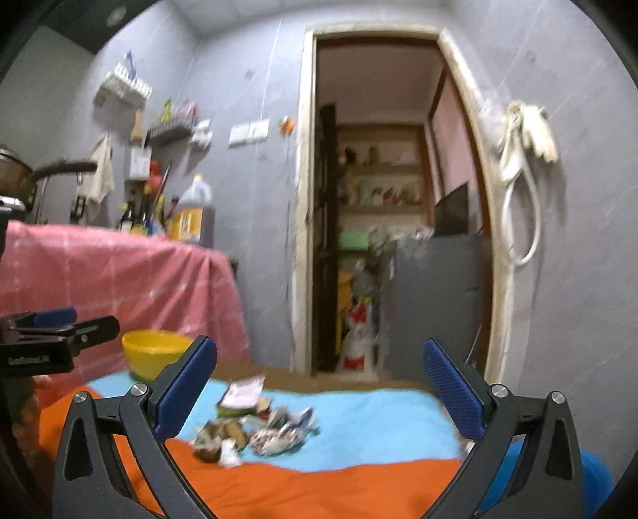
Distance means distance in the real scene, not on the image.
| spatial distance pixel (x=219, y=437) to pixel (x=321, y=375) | 1.45 m |
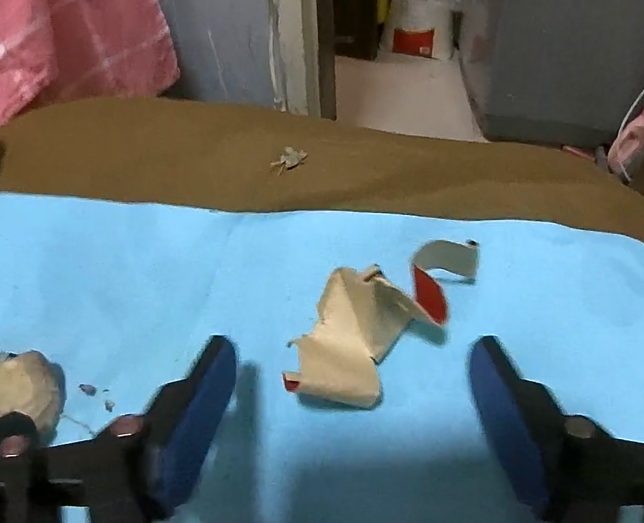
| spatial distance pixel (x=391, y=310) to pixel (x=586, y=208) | 0.09 m |
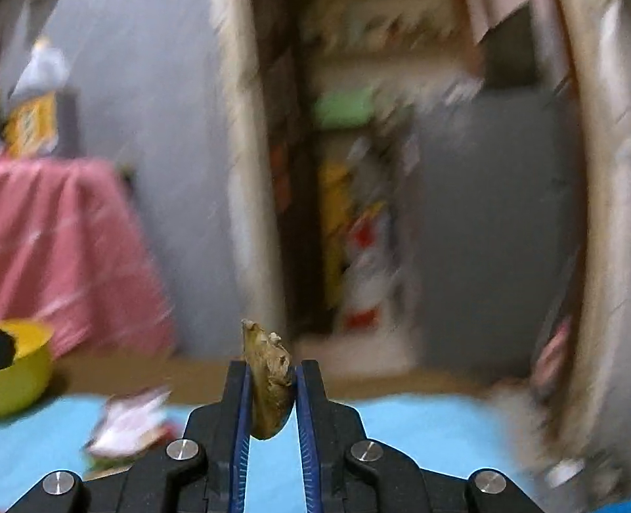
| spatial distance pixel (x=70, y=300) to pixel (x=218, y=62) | 0.49 m |
